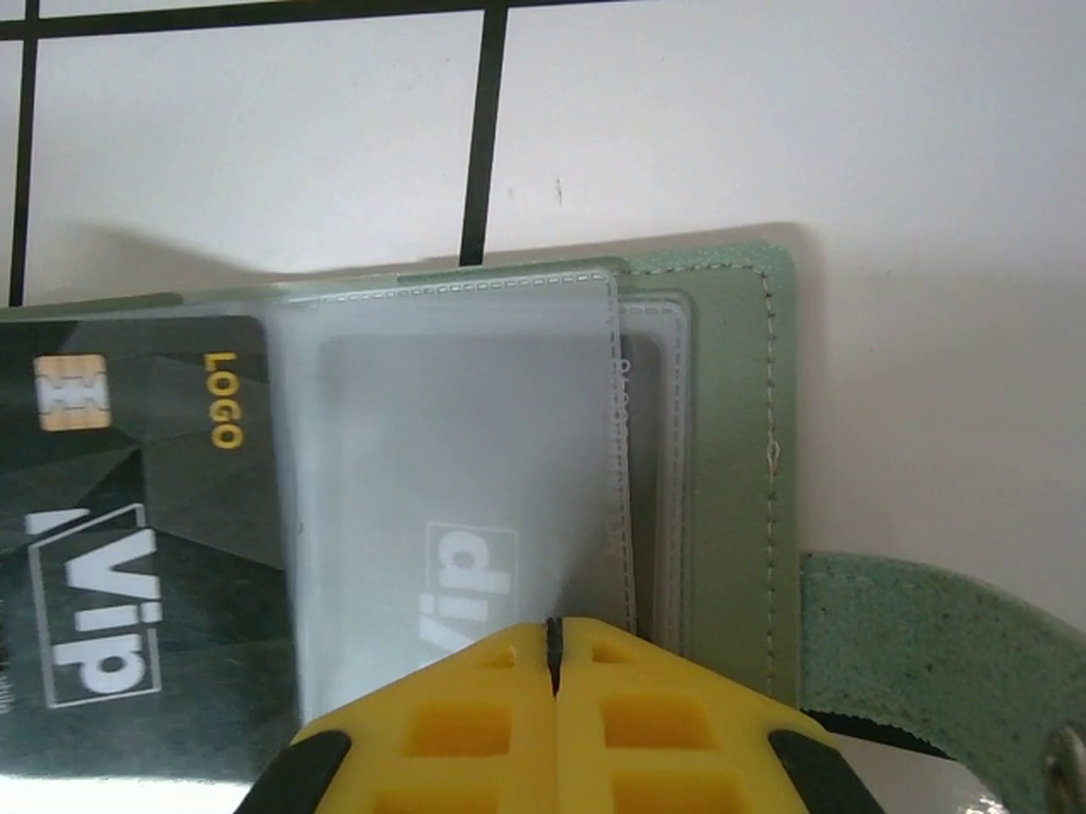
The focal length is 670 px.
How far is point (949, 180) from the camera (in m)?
0.085
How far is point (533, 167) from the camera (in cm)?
10.2
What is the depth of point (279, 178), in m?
0.116
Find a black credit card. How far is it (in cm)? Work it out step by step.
Position in the image: (153, 509)
Edges: (148, 319), (148, 775)
Apparent size = 775 - 319 = 456 px
Real size ≈ 7.4 cm
Depth = focal length · real size / apparent size = 670 · 7.4 / 456 = 10.9 cm
